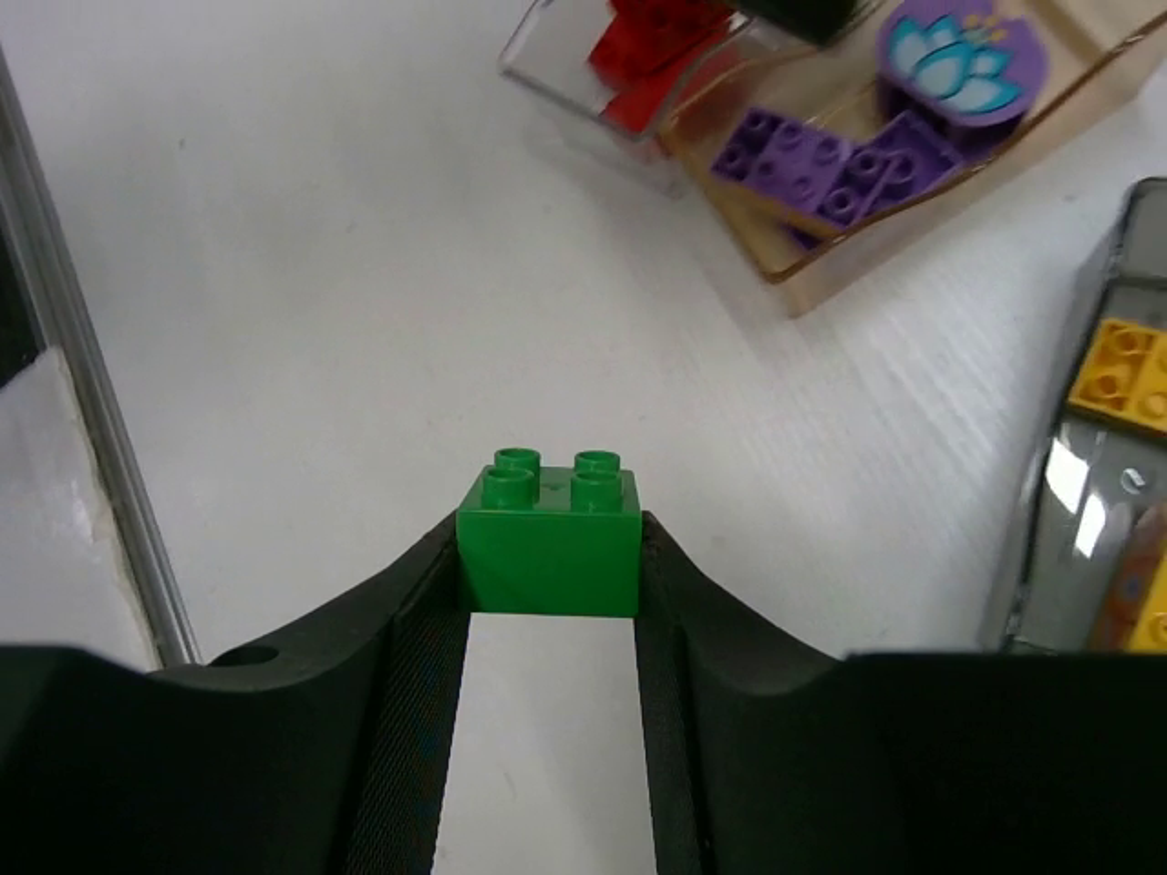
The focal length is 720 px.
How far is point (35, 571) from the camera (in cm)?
46.5
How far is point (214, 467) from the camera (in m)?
0.421
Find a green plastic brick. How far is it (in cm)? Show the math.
Pixel: (549, 536)
Endpoints: (456, 528), (640, 535)
Apparent size = sqrt((640 - 456)**2 + (535 - 528)**2) = 184 px
Physical size ~ 3.2 cm
Depth = focal length * physical size / apparent size = 720 * 3.2 / 184 = 12.5 cm
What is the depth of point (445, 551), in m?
0.120
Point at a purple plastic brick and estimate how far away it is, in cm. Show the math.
Pixel: (779, 155)
Endpoints: (766, 196), (797, 120)
Apparent size = sqrt((797 - 766)**2 + (196 - 120)**2) = 82 px
Physical size ~ 3.1 cm
Depth = focal length * physical size / apparent size = 720 * 3.1 / 82 = 27.2 cm
